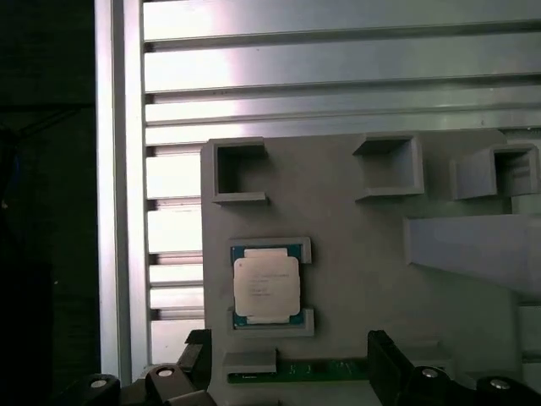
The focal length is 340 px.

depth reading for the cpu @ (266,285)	219 mm
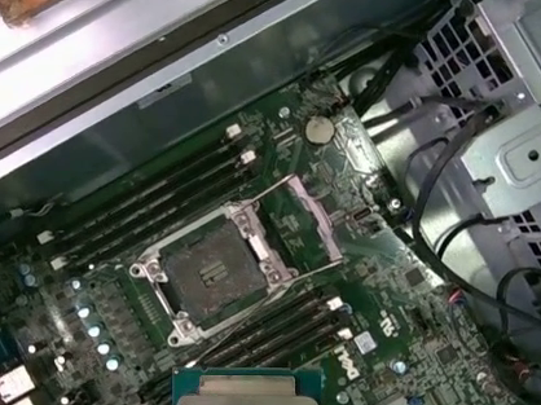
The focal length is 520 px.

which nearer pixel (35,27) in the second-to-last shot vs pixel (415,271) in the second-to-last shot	pixel (415,271) in the second-to-last shot
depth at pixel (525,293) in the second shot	391 mm
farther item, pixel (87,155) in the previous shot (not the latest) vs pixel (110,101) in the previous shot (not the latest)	pixel (87,155) in the previous shot (not the latest)
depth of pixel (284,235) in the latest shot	363 mm
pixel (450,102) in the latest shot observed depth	377 mm
